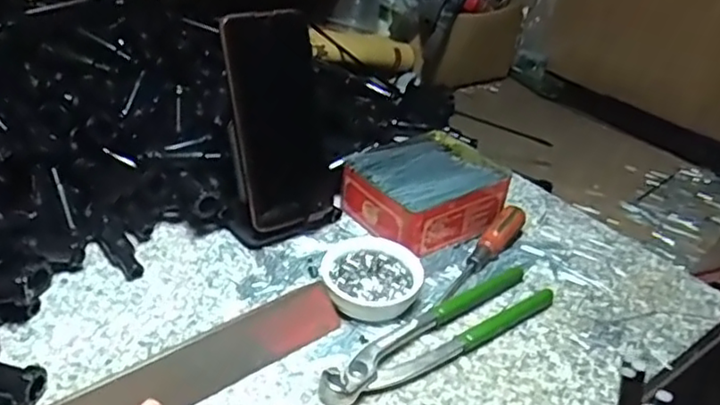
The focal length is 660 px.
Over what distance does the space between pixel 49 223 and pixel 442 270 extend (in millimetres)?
307

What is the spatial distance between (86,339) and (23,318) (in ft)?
0.156

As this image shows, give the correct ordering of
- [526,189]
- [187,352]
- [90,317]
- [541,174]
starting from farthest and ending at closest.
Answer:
[541,174], [526,189], [90,317], [187,352]

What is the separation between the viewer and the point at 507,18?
91.0 cm

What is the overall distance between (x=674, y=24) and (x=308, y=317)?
0.640 metres

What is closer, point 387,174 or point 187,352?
point 187,352

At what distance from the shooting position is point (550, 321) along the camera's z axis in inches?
19.69

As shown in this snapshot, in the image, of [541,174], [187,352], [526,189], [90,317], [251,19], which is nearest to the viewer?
[187,352]

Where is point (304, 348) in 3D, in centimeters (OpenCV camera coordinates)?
(-3.8, 10.0, 45.3)

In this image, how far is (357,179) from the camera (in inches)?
22.23

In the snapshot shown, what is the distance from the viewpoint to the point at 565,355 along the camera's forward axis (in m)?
0.474

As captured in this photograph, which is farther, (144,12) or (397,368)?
(144,12)

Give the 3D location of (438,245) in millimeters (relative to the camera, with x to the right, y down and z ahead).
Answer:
(65, 36, 560)

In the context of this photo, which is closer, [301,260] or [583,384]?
[583,384]

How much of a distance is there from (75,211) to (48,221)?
28 millimetres

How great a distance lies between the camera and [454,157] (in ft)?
2.076

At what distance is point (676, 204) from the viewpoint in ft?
2.335

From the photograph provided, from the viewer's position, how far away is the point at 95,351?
0.436 m

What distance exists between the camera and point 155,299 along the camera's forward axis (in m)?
0.483

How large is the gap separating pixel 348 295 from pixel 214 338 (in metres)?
0.105

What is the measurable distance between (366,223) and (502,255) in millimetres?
117

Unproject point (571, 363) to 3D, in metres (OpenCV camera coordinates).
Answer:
(0.146, 0.112, 0.467)

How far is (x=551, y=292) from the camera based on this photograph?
52.0 cm
